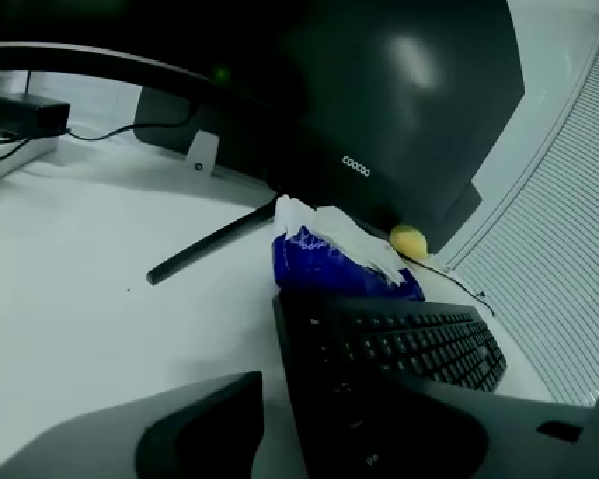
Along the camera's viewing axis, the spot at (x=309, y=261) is 16.6 cm out.
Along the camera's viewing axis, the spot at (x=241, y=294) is 15.7 cm out.
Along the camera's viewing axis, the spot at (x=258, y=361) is 11.7 cm out.
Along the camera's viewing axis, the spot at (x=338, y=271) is 17.4 cm out.
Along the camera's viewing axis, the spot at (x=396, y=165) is 24.0 cm out.
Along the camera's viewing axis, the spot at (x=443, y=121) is 22.8 cm out.
